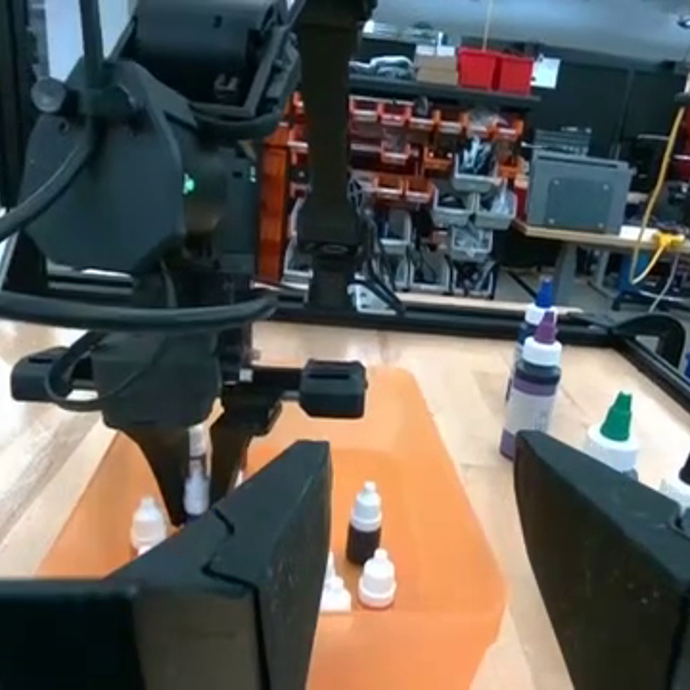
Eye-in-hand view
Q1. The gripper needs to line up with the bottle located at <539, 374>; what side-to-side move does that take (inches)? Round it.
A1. 5 right

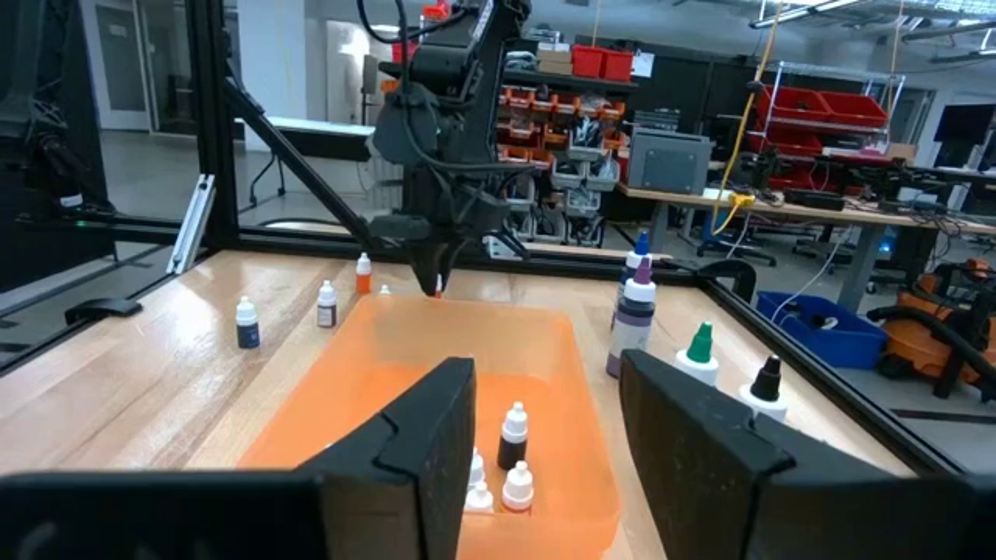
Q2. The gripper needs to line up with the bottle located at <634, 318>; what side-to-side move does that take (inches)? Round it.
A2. 4 right

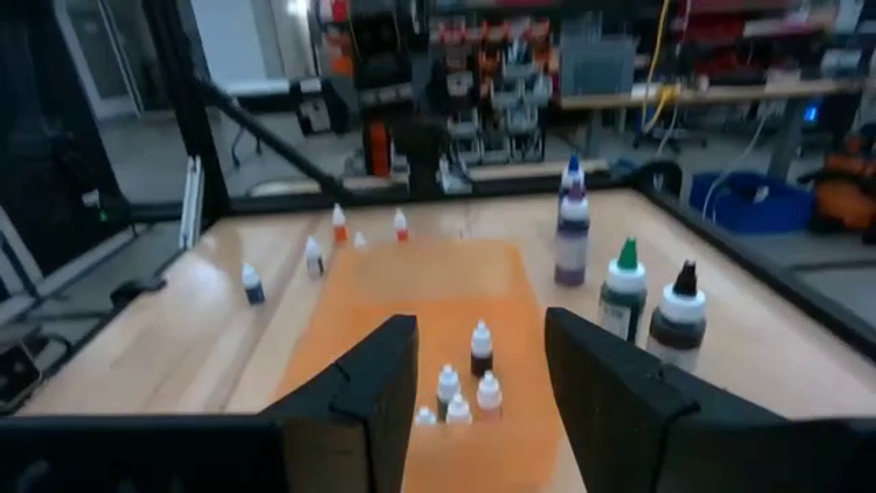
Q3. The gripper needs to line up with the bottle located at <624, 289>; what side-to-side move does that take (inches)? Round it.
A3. 5 right

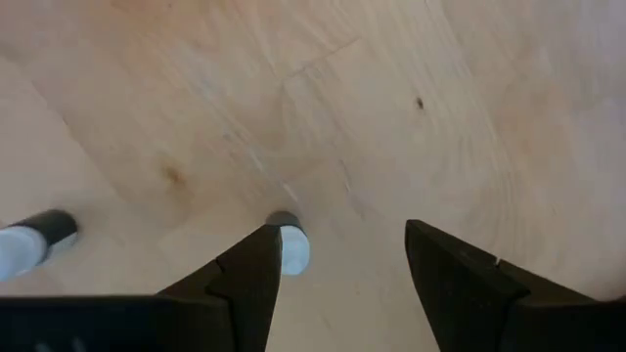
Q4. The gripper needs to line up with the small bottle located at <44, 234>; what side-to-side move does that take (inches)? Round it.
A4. 5 left

